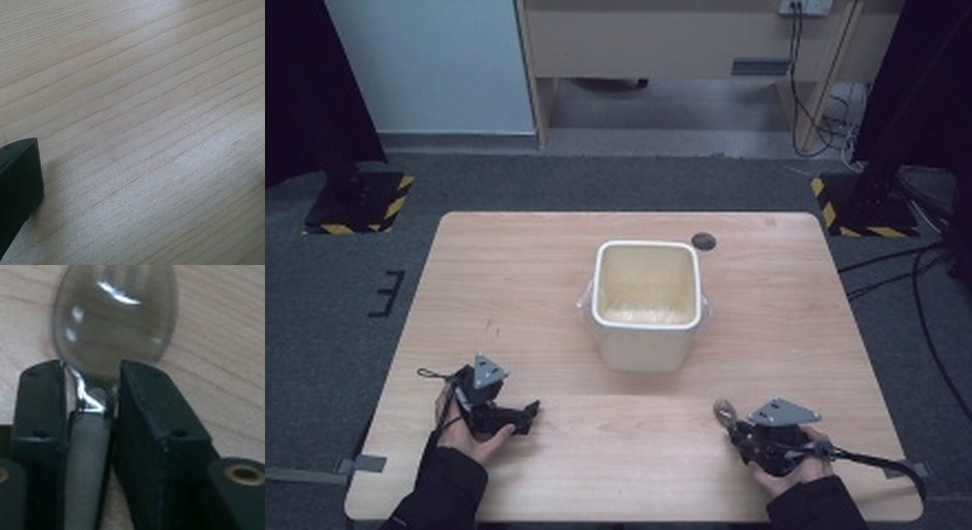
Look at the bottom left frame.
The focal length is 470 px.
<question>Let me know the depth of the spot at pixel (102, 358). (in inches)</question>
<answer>Approximately 4.2 inches.</answer>
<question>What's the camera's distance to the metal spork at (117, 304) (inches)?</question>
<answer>Approximately 4.4 inches.</answer>
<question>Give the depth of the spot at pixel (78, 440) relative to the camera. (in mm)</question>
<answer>Approximately 95 millimeters.</answer>
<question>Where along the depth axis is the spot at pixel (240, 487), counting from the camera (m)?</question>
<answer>Approximately 0.070 meters.</answer>
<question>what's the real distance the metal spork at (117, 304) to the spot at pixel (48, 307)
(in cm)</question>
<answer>Approximately 2.2 centimeters.</answer>
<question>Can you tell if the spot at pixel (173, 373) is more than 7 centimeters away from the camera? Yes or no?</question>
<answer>Yes.</answer>
